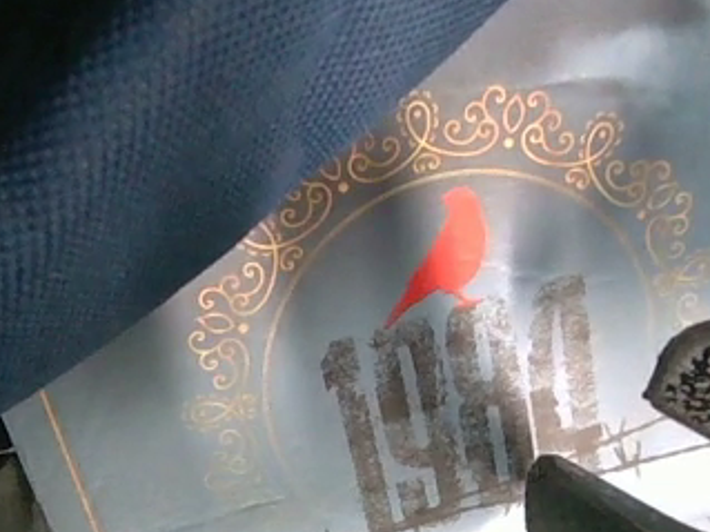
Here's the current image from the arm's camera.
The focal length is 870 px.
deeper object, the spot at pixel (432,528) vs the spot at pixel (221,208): The spot at pixel (432,528).
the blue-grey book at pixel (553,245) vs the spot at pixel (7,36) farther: The blue-grey book at pixel (553,245).
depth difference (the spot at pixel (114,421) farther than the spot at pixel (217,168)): 49 mm.
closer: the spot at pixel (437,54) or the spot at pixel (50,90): The spot at pixel (50,90).
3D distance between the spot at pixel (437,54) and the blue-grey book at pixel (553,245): 60 mm.
